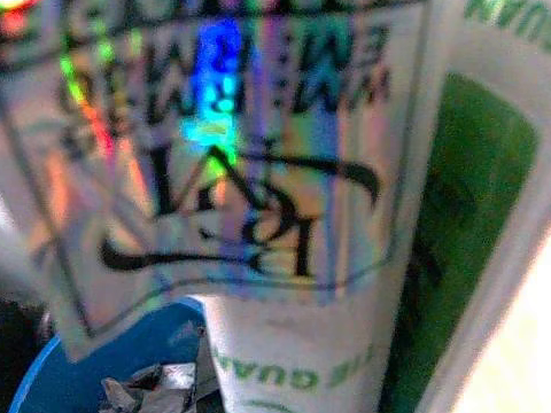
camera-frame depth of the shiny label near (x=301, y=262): 2.7 in.
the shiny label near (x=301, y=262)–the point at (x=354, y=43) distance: 1.2 in.
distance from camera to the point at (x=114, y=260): 2.6 in.
